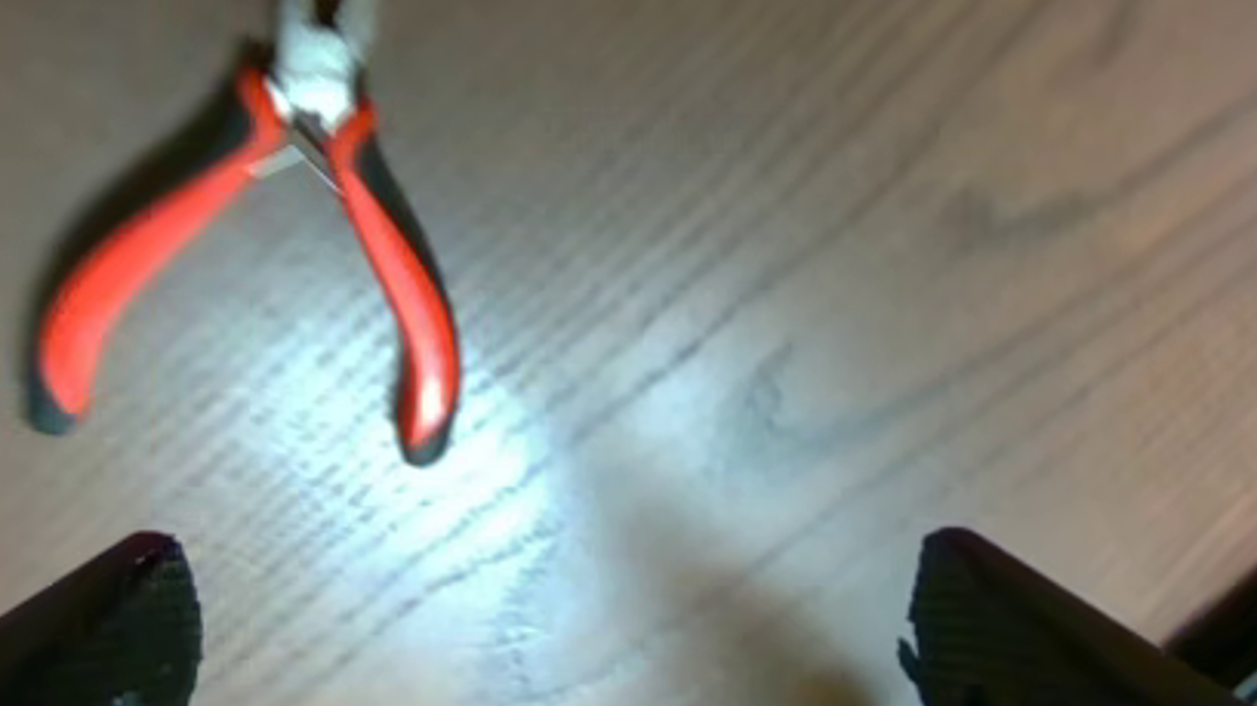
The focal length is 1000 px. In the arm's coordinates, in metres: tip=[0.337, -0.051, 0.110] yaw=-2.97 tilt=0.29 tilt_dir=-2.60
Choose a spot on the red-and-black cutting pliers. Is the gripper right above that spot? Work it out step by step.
Red-and-black cutting pliers: pixel (303, 97)
Where the gripper would land: (384, 237)
Gap right in the picture ≈ -0.014 m
Gap up in the picture ≈ 0.029 m
Picture right, in the arm's axes = (cos(yaw), sin(yaw)) = (cos(-2.97), sin(-2.97)) = (-0.985, -0.171)
Picture up, in the arm's axes = (-sin(yaw), cos(yaw)) = (0.171, -0.985)
Move = gap right × picture right + gap up × picture up = -0.014 × (-0.985, -0.171) + 0.029 × (0.171, -0.985) = (0.019, -0.026) m
New position = tip + move = (0.337, -0.051) + (0.019, -0.026) = (0.356, -0.077) m
Length of the move = √(0.019² + (-0.026)²) = 0.032 m
Lined up (within 0.02 m)? 0.032 ≥ 0.02, so no
